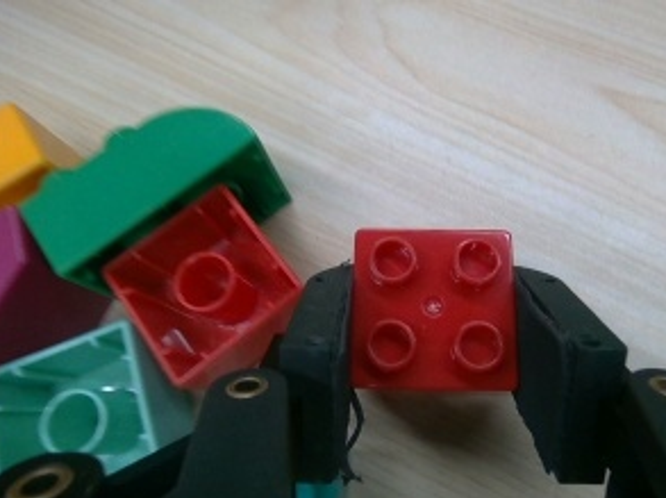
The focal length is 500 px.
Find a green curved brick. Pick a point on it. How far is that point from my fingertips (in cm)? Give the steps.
Where the fingertips would meet: pixel (426, 301), depth: about 11.2 cm
Green curved brick: pixel (103, 203), depth: about 10.1 cm
Forward = object depth - fingertip depth = 10.1 - 11.2 = -1.1 cm
Right of the fingertips: about -6.7 cm
Down from the fingertips: about -2.1 cm
Straight-line distance = sqrt(forward^2 + right^2 + down^2) = sqrt((-1.1)^2 + (-6.7)^2 + (-2.1)^2) = 7.1 cm
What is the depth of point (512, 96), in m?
0.138
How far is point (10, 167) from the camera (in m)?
0.104
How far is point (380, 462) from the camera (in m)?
0.112
